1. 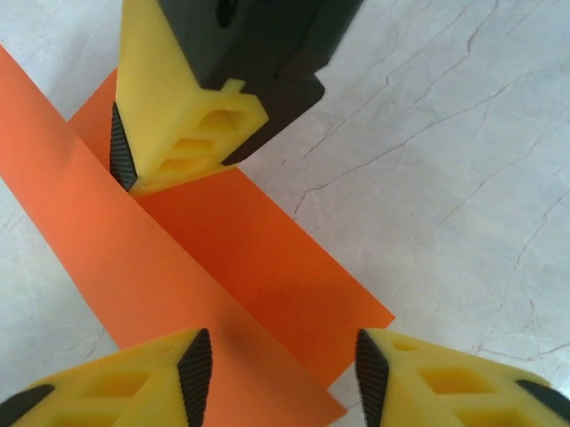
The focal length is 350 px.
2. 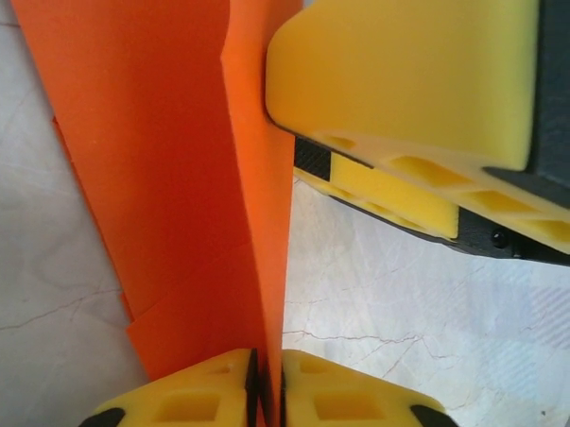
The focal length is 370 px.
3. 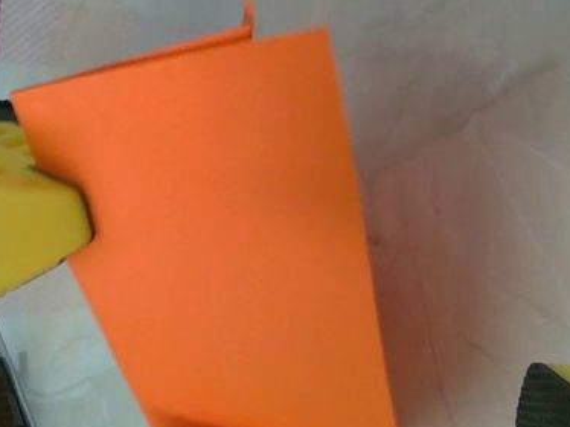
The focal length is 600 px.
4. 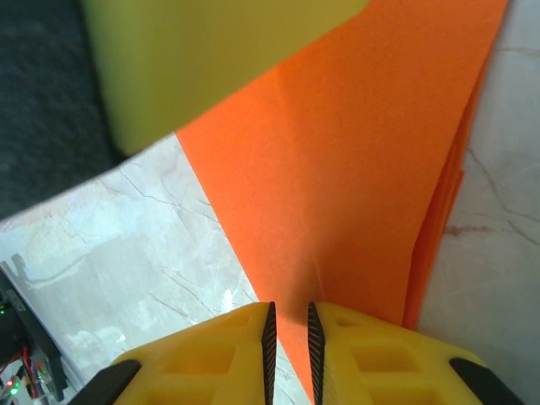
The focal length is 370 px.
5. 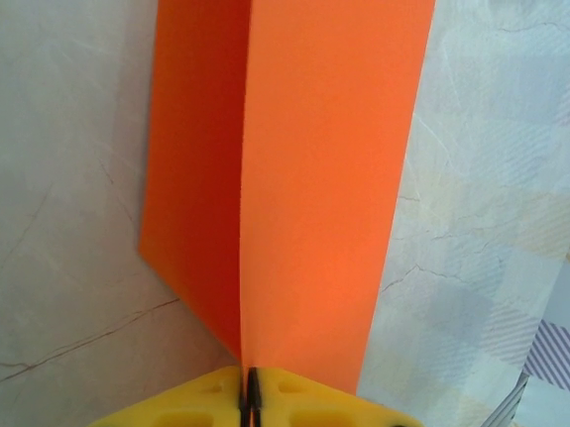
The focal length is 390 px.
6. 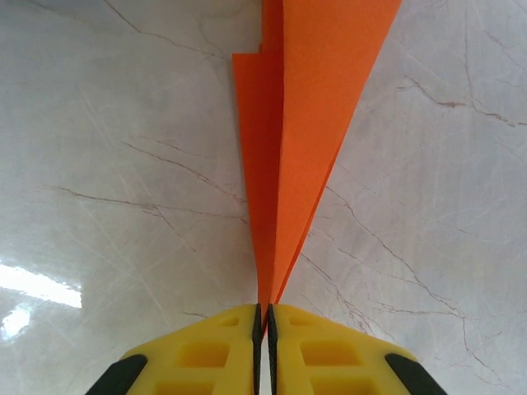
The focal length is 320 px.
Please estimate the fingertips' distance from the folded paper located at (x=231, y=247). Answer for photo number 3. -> 46 mm
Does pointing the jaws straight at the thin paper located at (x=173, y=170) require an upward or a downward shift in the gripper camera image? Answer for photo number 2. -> Up
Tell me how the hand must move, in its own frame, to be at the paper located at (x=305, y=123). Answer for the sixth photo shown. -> 13 mm right, 48 mm up, 36 mm forward
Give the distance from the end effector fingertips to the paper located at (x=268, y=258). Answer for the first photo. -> 58 mm
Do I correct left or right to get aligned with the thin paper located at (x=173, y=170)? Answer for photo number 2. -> Left
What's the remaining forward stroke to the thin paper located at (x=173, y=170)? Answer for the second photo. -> 11 mm
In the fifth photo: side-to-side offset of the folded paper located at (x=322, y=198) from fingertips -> 23 mm right
